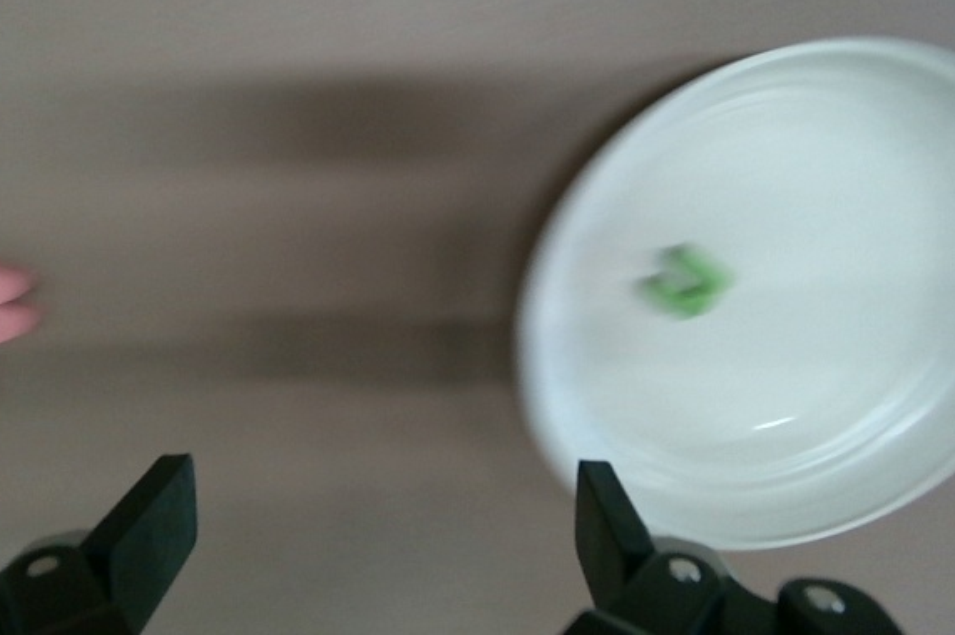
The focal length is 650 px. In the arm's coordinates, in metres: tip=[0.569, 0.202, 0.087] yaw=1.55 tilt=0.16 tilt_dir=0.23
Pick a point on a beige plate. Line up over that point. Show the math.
Beige plate: at (830, 477)
Spot straight below the gripper: (394, 326)
Gap right in the picture ≈ 0.179 m
Gap up in the picture ≈ -0.068 m
Picture right, in the arm's axes = (cos(yaw), sin(yaw)) = (cos(1.55), sin(1.55)) = (0.021, 1.000)
Picture up, in the arm's axes = (-sin(yaw), cos(yaw)) = (-1.000, 0.021)
Move = gap right × picture right + gap up × picture up = 0.179 × (0.021, 1.000) + (-0.068) × (-1.000, 0.021) = (0.072, 0.178) m
Goal = tip + move = (0.569, 0.202) + (0.072, 0.178) = (0.641, 0.380) m
Length of the move = √(0.072² + 0.178²) = 0.192 m
Already lined up (within 0.02 m)? 0.192 ≥ 0.02, so no
